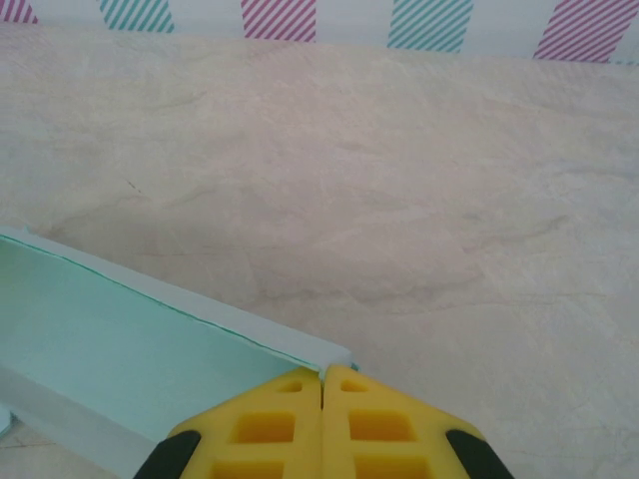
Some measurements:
**Question:** What's the camera's distance to the surface at (569,40), in centimeters?
**Answer:** It's 45.0 cm away.

**Question:** Find the real distance, not the image one, between the surface at (254,34) and the surface at (400,242). (in centimeters)
**Answer:** The distance is about 34.4 cm.

**Question:** For the surface at (211,139) and the surface at (556,291), which is farther from the camera?
**Answer:** The surface at (211,139) is further away.

